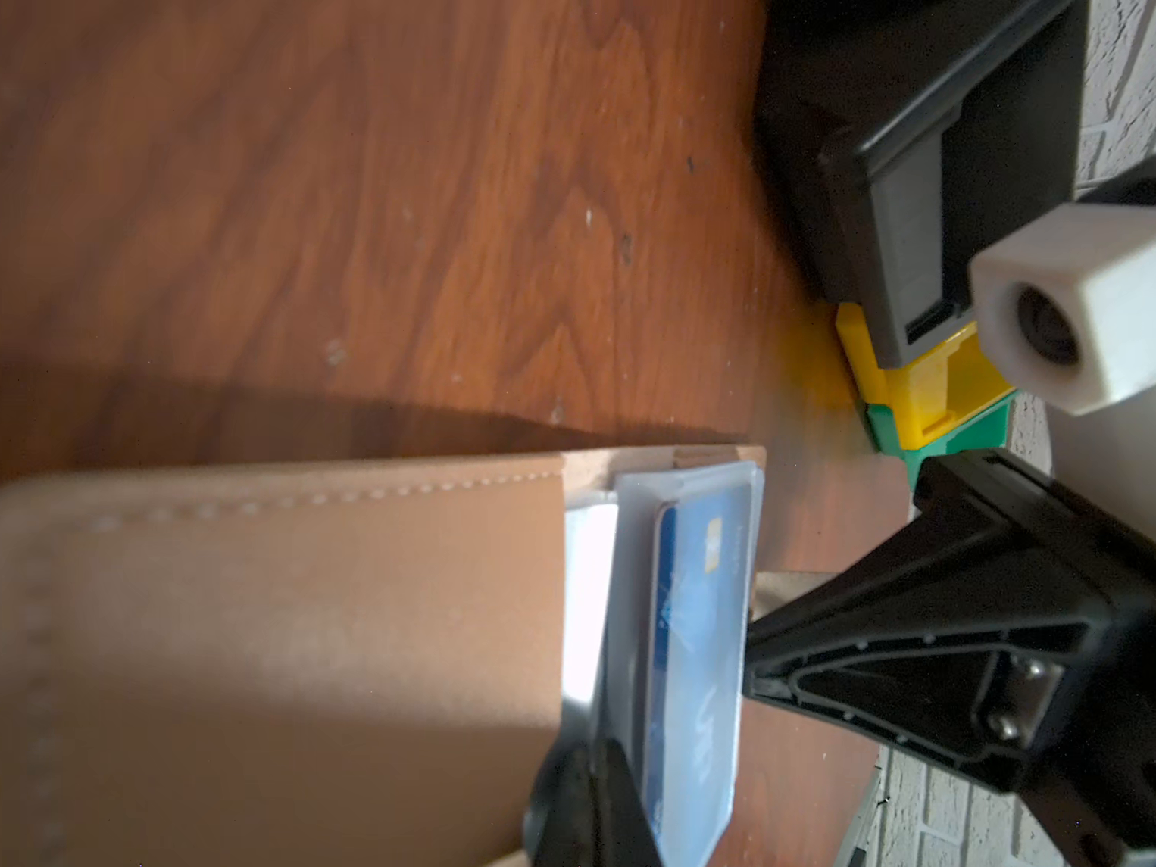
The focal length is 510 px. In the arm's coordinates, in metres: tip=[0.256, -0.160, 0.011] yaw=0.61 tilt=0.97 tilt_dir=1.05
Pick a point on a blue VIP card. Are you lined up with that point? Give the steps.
Blue VIP card: pixel (701, 541)
Going straight down, the gripper lands at: (566, 754)
Offset right in the picture ≈ 0.038 m
Offset up in the picture ≈ 0.033 m
Picture right, in the arm's axes = (cos(yaw), sin(yaw)) = (cos(0.61), sin(0.61)) = (0.820, 0.573)
Picture up, in the arm's axes = (-sin(yaw), cos(yaw)) = (-0.573, 0.820)
Move = offset right * picture right + offset up * picture up = 0.038 * (0.820, 0.573) + 0.033 * (-0.573, 0.820) = (0.012, 0.049) m
Target = tip + move = (0.256, -0.160) + (0.012, 0.049) = (0.268, -0.111) m
Distance to move = sqrt(0.012^2 + 0.049^2) = 0.050 m
Lined up (within 0.02 m)? 0.050 >= 0.02, so no
